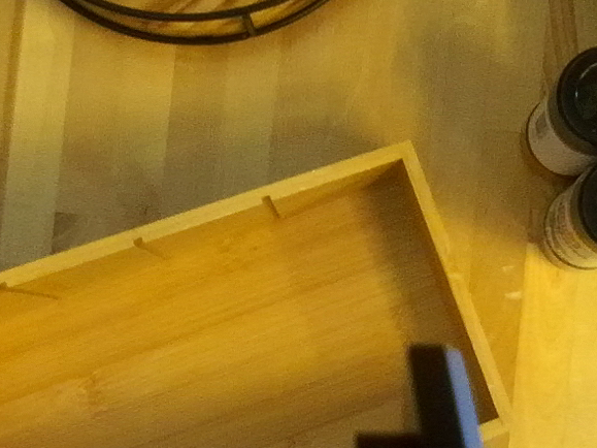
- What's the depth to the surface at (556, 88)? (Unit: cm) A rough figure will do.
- approximately 48 cm
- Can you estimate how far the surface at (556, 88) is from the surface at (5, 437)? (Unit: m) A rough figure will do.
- approximately 0.33 m
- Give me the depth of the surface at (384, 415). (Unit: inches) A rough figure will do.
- approximately 22 in
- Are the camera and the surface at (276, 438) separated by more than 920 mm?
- no
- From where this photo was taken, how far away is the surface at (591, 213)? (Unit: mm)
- approximately 461 mm
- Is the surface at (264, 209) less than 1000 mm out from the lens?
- yes
